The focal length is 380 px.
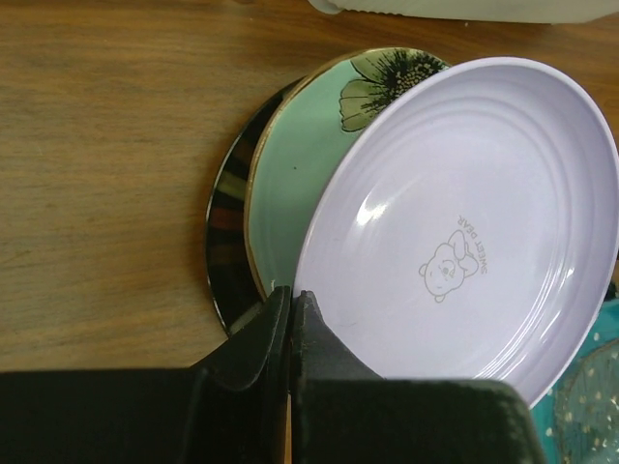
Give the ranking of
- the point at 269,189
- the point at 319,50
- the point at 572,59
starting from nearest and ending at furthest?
the point at 269,189 < the point at 319,50 < the point at 572,59

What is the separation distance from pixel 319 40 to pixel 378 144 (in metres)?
0.156

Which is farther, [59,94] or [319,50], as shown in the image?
[319,50]

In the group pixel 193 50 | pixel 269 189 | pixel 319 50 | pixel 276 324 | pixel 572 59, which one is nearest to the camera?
pixel 276 324

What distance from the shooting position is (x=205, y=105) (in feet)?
0.771

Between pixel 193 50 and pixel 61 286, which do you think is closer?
pixel 61 286

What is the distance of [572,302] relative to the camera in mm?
219

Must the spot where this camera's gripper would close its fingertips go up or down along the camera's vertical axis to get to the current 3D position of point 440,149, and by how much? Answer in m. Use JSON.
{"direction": "up", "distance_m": 0.062}

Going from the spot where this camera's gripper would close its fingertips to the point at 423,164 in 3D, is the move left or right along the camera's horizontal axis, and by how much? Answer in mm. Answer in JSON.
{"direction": "right", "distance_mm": 56}

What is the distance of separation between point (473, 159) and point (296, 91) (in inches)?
3.68

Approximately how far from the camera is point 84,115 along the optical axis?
0.208 m

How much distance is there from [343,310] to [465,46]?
0.273 meters

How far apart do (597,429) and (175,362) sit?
379 millimetres

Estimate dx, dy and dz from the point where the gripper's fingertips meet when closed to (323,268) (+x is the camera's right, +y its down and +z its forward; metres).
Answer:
(0.011, -0.011, 0.005)

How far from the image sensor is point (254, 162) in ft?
0.620

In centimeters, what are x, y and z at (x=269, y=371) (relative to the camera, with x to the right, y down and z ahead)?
(-0.9, 2.7, 7.4)

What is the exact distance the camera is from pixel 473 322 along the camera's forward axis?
0.673ft

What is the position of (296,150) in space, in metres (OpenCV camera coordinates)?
(-0.010, -0.045, 0.199)

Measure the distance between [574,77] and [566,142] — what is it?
10.51 inches

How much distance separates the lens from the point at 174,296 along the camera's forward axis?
9.26 inches

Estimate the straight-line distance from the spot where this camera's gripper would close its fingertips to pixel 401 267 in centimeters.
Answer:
5.8

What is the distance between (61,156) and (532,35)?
1.323 ft

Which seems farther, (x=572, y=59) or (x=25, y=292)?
(x=572, y=59)

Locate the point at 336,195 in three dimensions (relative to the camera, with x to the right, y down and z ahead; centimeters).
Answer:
(0.8, -1.5, 14.2)

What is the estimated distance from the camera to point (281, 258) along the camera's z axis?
0.200m

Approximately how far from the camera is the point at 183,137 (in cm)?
23.1

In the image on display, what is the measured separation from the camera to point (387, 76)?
0.218 m
